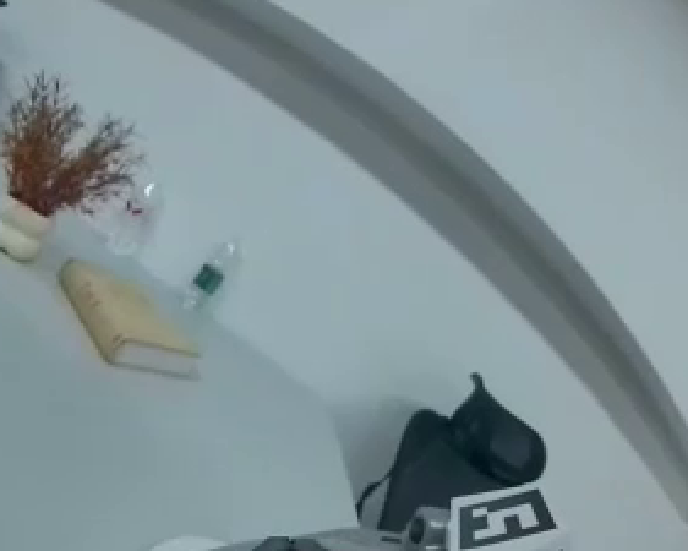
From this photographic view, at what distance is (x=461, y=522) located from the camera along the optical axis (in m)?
0.178

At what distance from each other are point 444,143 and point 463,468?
0.795 meters

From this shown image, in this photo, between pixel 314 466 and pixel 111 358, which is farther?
pixel 314 466

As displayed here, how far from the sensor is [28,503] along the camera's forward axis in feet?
0.502

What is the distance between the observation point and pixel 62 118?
1.372 feet

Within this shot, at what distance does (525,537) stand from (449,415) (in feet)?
3.137

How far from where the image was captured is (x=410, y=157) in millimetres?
1031

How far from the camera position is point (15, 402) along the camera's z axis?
0.716ft

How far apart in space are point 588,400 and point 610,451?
260 mm

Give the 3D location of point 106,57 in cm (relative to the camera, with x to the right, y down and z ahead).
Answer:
(-65.1, -67.7, 91.3)

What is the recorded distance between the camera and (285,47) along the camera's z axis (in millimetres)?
980

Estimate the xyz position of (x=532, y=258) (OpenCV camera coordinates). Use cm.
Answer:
(55.1, -6.4, 107.4)

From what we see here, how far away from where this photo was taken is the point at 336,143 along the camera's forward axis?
3.287ft

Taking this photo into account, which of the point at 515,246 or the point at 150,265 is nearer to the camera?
the point at 150,265

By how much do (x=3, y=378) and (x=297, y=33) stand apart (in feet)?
3.214

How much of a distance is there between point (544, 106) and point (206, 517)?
3.701 feet

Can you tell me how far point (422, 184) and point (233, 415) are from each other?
0.790 metres

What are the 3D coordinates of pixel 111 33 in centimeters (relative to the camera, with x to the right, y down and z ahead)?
(-64.3, -76.3, 91.7)

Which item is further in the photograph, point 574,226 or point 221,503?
point 574,226

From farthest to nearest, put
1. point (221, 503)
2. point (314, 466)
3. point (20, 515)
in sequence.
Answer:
point (314, 466) → point (221, 503) → point (20, 515)

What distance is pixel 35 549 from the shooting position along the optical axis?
0.129 meters

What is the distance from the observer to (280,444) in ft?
1.740

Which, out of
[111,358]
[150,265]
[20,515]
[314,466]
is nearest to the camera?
[20,515]
